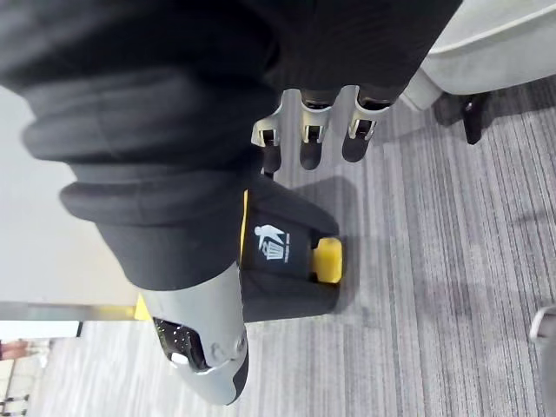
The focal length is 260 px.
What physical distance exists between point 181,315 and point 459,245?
0.647 meters

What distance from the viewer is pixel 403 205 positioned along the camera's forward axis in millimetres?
671

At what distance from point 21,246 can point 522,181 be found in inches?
39.29

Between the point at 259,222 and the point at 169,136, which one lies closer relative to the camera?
the point at 169,136

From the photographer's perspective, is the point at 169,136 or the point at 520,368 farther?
the point at 520,368

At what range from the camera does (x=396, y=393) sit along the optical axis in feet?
1.879

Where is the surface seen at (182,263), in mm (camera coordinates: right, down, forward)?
(-25, 13, 75)

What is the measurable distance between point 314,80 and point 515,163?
669 millimetres

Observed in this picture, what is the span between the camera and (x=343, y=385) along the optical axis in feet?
2.158

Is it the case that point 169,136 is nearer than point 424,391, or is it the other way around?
point 169,136

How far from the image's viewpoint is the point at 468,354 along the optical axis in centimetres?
50.7

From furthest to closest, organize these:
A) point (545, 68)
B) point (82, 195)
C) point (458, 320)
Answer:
point (458, 320), point (545, 68), point (82, 195)

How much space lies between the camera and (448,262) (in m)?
0.571

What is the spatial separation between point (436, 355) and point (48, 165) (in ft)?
3.013

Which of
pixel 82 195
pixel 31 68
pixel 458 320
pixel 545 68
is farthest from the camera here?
pixel 458 320

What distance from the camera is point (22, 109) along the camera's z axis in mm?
551

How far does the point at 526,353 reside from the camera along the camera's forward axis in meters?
0.448

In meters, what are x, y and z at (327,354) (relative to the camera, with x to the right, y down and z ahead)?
(0.153, 0.371, 0.711)

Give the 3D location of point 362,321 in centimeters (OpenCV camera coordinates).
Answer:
(23.5, 26.4, 66.7)

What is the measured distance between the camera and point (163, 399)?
1222 millimetres

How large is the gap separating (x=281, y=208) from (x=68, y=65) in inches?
22.93

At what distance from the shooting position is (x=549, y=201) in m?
0.477

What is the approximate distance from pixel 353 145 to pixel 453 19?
305 millimetres
